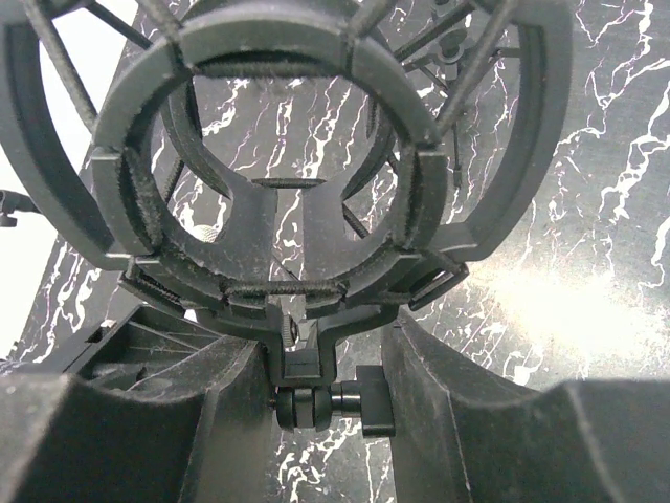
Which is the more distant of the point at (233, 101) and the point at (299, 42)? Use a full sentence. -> Between the point at (233, 101) and the point at (299, 42), the object deeper in the scene is the point at (233, 101).
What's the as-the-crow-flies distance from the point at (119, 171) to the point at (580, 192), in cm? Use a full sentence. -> A straight line from the point at (119, 171) to the point at (580, 192) would be 42.4 cm long.
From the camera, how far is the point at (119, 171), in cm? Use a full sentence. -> From where the picture was taken, the point at (119, 171) is about 6.9 cm away.
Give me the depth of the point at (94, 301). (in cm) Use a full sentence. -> In this image, the depth of the point at (94, 301) is roughly 59.2 cm.
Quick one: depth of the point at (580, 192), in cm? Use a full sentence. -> The camera sees the point at (580, 192) at a depth of 39.1 cm.
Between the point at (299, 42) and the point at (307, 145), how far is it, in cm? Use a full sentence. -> The segment joining the point at (307, 145) and the point at (299, 42) has a length of 46.1 cm.
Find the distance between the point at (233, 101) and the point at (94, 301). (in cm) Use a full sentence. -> The vector from the point at (233, 101) to the point at (94, 301) has a length of 35.0 cm.
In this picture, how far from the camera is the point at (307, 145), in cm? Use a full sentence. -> In this image, the depth of the point at (307, 145) is roughly 50.5 cm.
